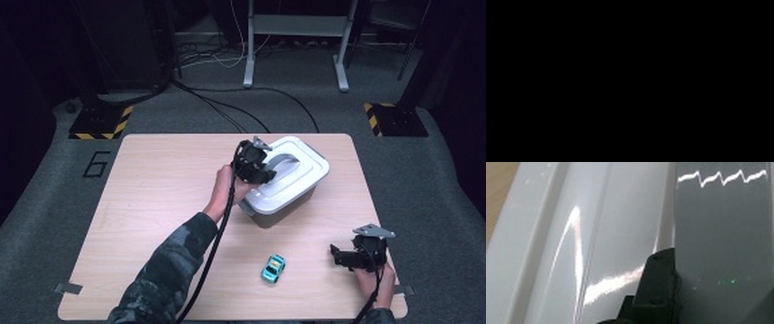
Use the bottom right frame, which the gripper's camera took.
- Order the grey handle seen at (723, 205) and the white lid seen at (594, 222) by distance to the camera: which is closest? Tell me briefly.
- That would be the grey handle.
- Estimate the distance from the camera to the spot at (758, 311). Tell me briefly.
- Roughly 89 millimeters.
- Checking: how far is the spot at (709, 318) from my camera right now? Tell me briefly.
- Depth: 94 millimeters.
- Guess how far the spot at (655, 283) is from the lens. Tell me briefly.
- I'd say 89 millimeters.
